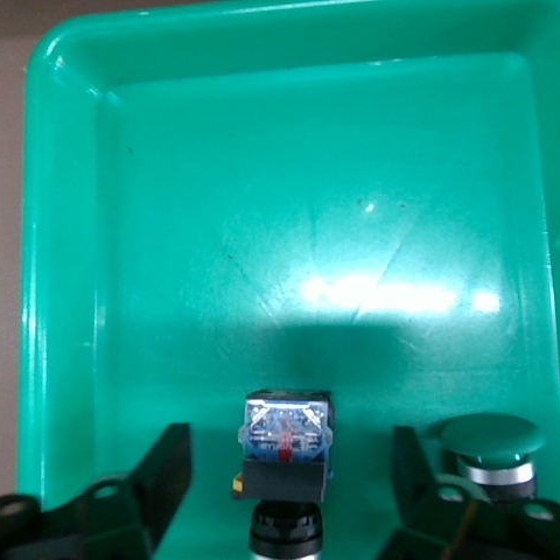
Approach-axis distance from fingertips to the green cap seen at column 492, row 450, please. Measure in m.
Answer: To be level with the green cap seen at column 492, row 450, the gripper must still advance 0.008 m.
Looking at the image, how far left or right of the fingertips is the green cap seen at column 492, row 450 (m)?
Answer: The arm's lateral step to align the jaws with the green cap seen at column 492, row 450 is 0.076 m to the right.
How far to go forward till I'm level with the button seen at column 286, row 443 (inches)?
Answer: The remaining forward travel before the fingers are even with the button seen at column 286, row 443 is 0.6 in.
